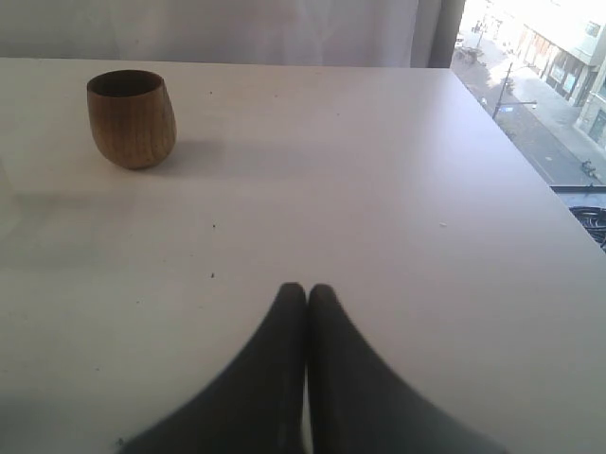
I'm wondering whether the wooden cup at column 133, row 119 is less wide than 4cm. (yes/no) No.
